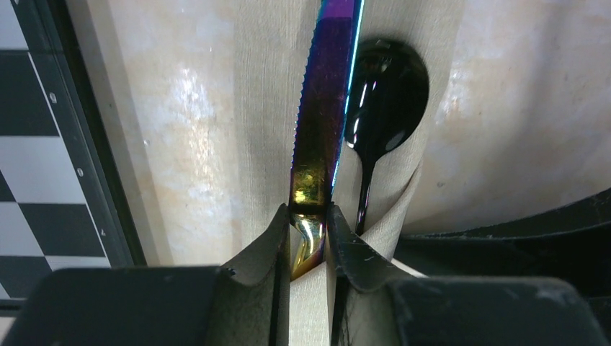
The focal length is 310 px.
What's nearer the camera in this picture, the spoon @ (383, 86) or the surface at (410, 204)?
The spoon @ (383, 86)
Assess if the knife @ (321, 108) is at a larger distance from the camera than the surface at (264, 124).
Nope
How much distance separates the camera from the surface at (235, 112)? No need to be exact.
15 centimetres
If you measured from the camera, would the surface at (238, 267) or the surface at (517, 268) be closer?
The surface at (238, 267)
